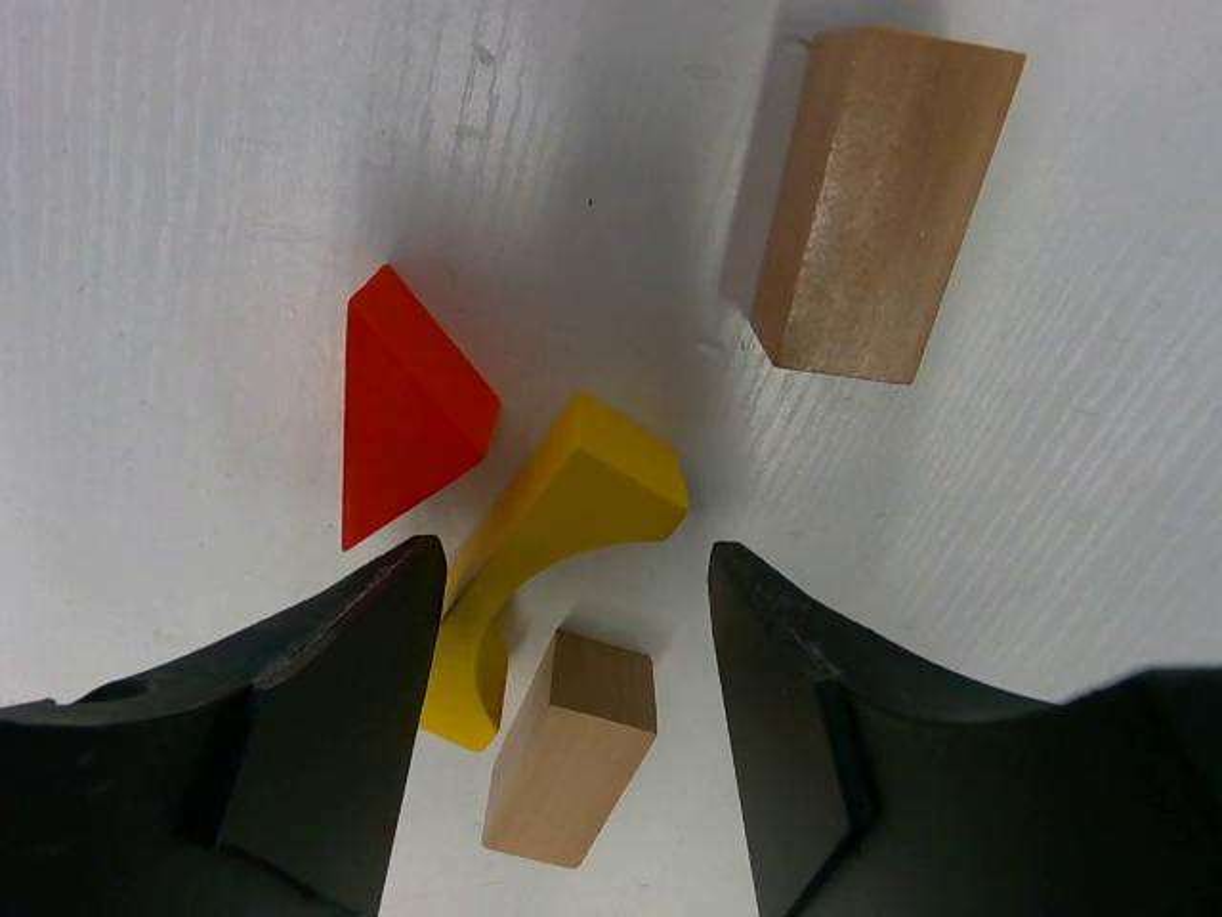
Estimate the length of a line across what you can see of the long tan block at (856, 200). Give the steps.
True size ≈ 3.0 cm
Edge pixels: (780, 185), (967, 224)
Apparent size = √((967 − 780)² + (224 − 185)²) = 191 px
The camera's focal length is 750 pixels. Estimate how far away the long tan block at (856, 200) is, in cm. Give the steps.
Depth = focal length × true size / apparent size = 750 × 3.0 / 191 = 11.8 cm
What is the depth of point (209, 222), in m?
0.132
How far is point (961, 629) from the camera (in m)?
0.178
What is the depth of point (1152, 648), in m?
0.182
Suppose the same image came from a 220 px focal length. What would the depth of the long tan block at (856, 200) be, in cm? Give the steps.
Depth = focal length × true size / apparent size = 220 × 3.0 / 191 = 3.5 cm
